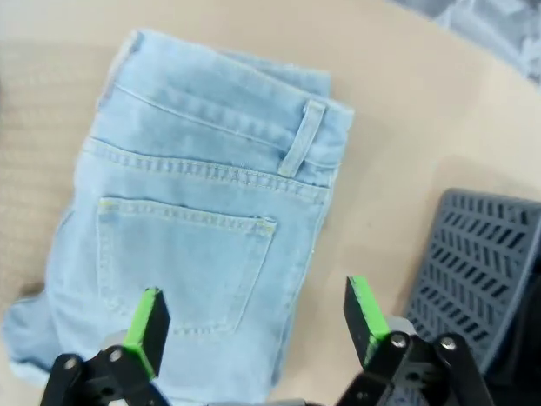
As for the spot at (184,117) and the spot at (330,26), the farther away is the spot at (330,26).
Between the spot at (513,392) and the spot at (28,386), the lens is nearest to the spot at (513,392).
The distance from the camera to the spot at (288,224) is 0.231 m.
The spot at (187,299) has a depth from the camera of 0.240 m.
The spot at (418,130) sits 0.254 m from the camera.
Measured in 3D, the distance from the spot at (187,299) to the spot at (184,117) is 0.142 m.
The real-world distance between the spot at (28,386) and the spot at (418,130) is approximately 0.522 m.
